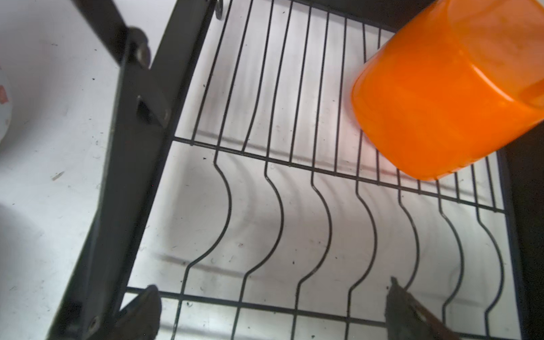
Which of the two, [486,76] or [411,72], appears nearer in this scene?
[486,76]

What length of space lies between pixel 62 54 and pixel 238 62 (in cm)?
14.1

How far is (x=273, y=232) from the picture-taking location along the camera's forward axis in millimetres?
167

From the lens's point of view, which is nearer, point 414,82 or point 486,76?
point 486,76

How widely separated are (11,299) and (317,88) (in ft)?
0.813

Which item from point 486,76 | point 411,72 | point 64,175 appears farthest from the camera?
point 64,175

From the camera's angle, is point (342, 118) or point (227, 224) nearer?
point (227, 224)

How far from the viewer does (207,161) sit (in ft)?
0.566

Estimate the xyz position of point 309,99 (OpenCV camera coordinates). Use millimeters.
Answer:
(32, -56, 191)

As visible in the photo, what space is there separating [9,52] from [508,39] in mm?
339

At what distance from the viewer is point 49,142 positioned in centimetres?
16.6

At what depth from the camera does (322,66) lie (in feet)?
0.651

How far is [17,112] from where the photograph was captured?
167mm

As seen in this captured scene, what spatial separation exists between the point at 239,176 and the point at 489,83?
6.12 inches

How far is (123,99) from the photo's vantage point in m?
0.083

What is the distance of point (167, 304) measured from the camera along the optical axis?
15.1 cm

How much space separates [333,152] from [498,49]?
0.107m

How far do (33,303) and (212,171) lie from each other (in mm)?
130

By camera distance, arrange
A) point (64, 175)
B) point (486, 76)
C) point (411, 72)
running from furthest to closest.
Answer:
point (64, 175)
point (411, 72)
point (486, 76)

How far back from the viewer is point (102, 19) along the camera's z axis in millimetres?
66

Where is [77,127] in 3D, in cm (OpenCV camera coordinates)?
(-14.6, -3.0, 17.1)

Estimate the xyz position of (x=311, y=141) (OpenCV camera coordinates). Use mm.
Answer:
(31, -22, 182)

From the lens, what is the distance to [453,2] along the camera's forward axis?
0.123 meters
